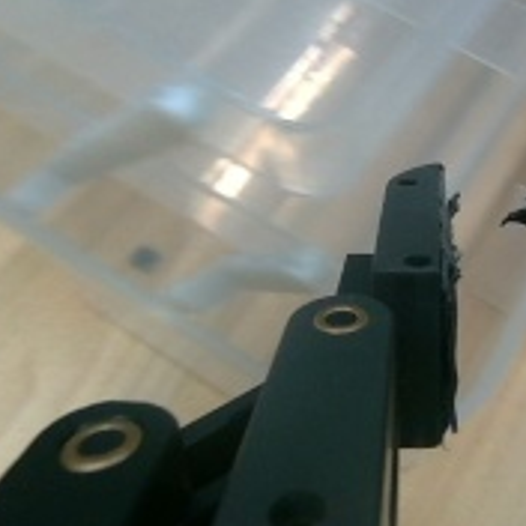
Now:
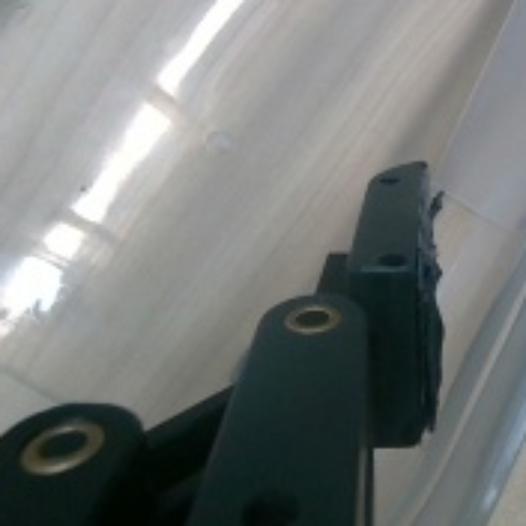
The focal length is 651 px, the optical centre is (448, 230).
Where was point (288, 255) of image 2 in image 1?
hidden
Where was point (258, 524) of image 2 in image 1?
on the gripper
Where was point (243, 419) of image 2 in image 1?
on the gripper
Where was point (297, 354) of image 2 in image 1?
on the gripper
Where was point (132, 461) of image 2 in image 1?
on the gripper
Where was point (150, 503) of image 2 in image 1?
on the gripper
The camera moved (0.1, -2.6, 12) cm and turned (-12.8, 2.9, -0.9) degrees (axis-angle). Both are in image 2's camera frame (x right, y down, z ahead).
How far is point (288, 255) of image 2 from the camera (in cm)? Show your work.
Same point in image 1: hidden, so can't triangulate
Depth by eye ≈ 16.5 cm
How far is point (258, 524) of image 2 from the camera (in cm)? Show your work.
Same point in image 1: it moves with the camera, so can't triangulate
Depth by eye ≈ 5.2 cm
